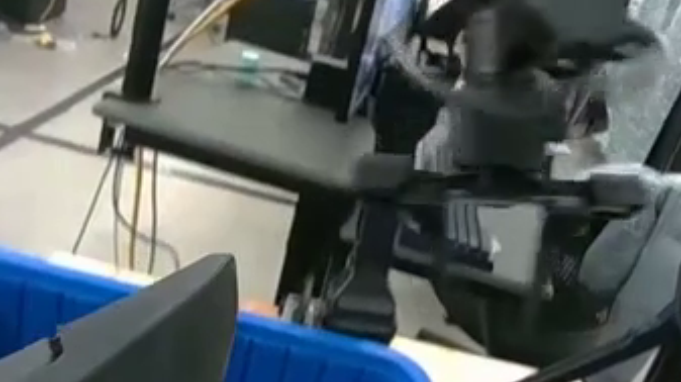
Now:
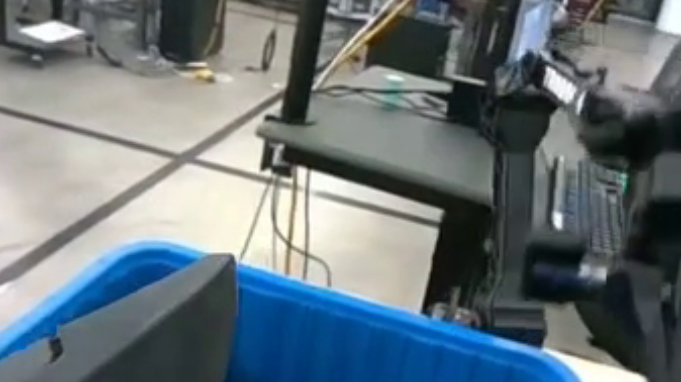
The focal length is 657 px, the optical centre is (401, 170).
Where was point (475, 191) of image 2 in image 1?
[333, 177]
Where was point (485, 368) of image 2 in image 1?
[335, 371]
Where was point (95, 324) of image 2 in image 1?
on the gripper
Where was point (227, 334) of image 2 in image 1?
on the gripper
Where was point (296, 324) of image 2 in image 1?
hidden
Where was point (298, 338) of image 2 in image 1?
hidden
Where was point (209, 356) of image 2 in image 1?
on the gripper
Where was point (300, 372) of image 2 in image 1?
out of view
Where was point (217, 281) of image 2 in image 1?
on the gripper
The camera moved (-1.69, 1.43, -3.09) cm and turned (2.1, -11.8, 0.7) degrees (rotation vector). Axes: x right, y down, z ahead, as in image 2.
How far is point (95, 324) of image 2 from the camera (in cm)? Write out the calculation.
Match in image 1: it moves with the camera, so can't triangulate
Depth by eye ≈ 7.7 cm
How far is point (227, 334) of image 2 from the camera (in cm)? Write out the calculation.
Match in image 1: it moves with the camera, so can't triangulate
Depth by eye ≈ 10.1 cm
